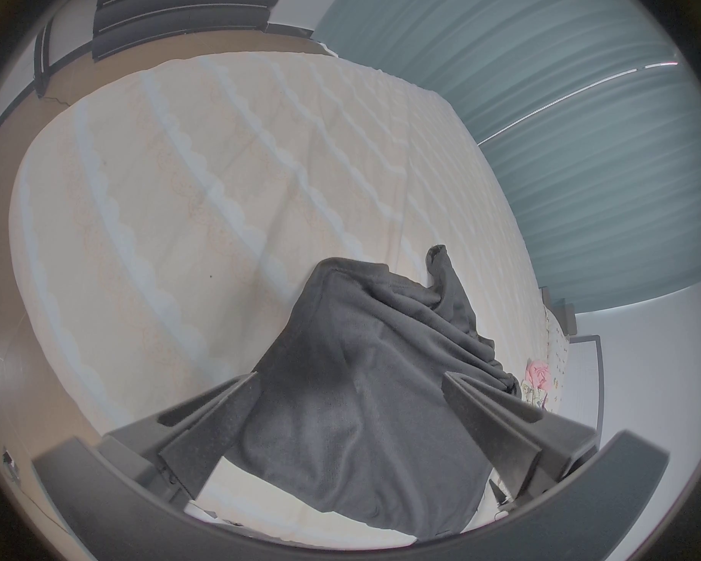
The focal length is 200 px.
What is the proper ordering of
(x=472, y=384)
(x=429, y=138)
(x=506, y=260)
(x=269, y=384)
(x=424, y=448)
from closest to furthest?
(x=472, y=384)
(x=269, y=384)
(x=424, y=448)
(x=429, y=138)
(x=506, y=260)

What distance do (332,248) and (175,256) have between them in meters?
0.123

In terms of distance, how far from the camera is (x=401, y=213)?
0.241 meters

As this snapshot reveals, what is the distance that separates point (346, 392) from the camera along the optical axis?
0.148 meters

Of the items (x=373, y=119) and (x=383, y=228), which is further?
(x=373, y=119)

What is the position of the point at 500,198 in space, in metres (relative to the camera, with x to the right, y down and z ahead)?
(0.724, -0.395, 0.771)

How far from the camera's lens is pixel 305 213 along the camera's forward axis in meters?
0.167

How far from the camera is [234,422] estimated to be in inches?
2.56

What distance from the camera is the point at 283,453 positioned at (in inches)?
4.41

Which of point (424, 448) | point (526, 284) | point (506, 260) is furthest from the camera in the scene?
point (526, 284)

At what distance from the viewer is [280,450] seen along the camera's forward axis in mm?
112

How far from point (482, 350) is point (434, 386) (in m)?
0.135

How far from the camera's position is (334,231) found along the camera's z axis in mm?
182

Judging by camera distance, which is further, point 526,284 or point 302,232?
point 526,284

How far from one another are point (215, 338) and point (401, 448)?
207mm

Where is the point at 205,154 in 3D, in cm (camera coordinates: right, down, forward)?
(-12.0, -10.5, 12.4)

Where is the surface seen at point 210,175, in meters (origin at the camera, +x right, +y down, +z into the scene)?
(-0.110, -0.083, 0.125)

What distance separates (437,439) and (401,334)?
6.36 inches

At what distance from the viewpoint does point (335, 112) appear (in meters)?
0.222

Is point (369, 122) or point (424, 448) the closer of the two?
point (424, 448)

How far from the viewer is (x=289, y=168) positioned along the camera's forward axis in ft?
0.549

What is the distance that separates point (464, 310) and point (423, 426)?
0.170 meters

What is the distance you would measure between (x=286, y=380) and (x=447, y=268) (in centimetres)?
22.6
